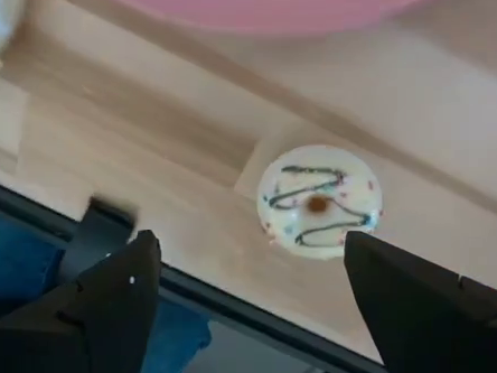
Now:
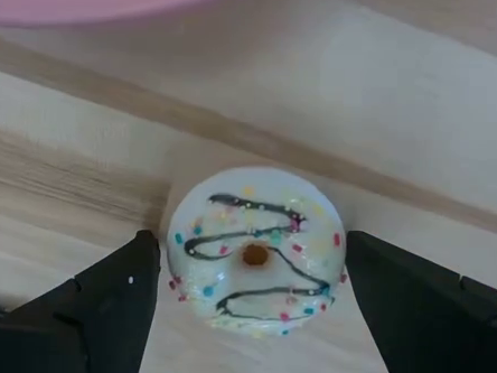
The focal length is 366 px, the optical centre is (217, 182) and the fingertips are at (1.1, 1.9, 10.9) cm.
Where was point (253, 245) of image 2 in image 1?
[314, 198]
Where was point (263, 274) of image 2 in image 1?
[324, 217]
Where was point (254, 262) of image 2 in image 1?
[317, 209]
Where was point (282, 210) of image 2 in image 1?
[330, 171]
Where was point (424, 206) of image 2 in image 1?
[429, 177]
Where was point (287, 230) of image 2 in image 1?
[335, 183]
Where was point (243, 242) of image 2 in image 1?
[307, 196]
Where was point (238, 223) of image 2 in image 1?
[302, 183]
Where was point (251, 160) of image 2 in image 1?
[317, 131]
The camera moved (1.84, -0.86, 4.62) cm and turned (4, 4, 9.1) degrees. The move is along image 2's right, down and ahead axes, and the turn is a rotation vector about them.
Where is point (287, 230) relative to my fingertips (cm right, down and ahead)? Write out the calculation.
In image 1: (335, 183)
Lens distortion: small
With the camera's turn undone = (335, 183) rotated by (-4, -4, -9.1) degrees = (308, 192)
Parallax in y = 192 − 230 = -38 px
Pixels from centre = 192 − 182 = 10 px
Depth = (focal length × move down − pixels from centre × move ahead) ÷ parallax = (366 × (-0.86) − 10 × 4.62) ÷ (-38) = (-314.76 − 46.2) ÷ (-38) = -360.96 ÷ (-38) = 9.5 cm
Right of the camera = (x − centre x) × depth ÷ focal length = (287 − 217) × 9.5 ÷ 366 = 1.8 cm
Down from the camera = (y − centre y) × depth ÷ focal length = (230 − 182) × 9.5 ÷ 366 = 1.2 cm
From the fingertips = (right, down, depth) − fingertips = (1.8, 1.2, 9.5) − (1.1, 1.9, 10.9) = (0.7, -0.7, -1.4) cm
If I closed now, would that point be between the fingertips? maybe
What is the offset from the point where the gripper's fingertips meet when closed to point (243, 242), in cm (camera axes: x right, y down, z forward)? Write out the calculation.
In image 1: (307, 196)
Lens distortion: small
With the camera's turn undone = (307, 196) rotated by (-4, -4, -9.1) degrees = (284, 209)
Parallax in x = 284 − 243 = 41 px
Pixels from centre = 284 − 217 = 67 px
Depth = (focal length × move right − pixels from centre × move ahead) ÷ parallax = (366 × 1.84 − 67 × 4.62) ÷ 41 = (673.44 − 309.54) ÷ 41 = 363.9 ÷ 41 = 8.9 cm
Right of the camera = (x − centre x) × depth ÷ focal length = (243 − 217) × 8.9 ÷ 366 = 0.6 cm
Down from the camera = (y − centre y) × depth ÷ focal length = (242 − 182) × 8.9 ÷ 366 = 1.5 cm
From the fingertips = (right, down, depth) − fingertips = (0.6, 1.5, 8.9) − (1.1, 1.9, 10.9) = (-0.5, -0.4, -2.0) cm
If I closed now, would that point be between the fingertips? maybe
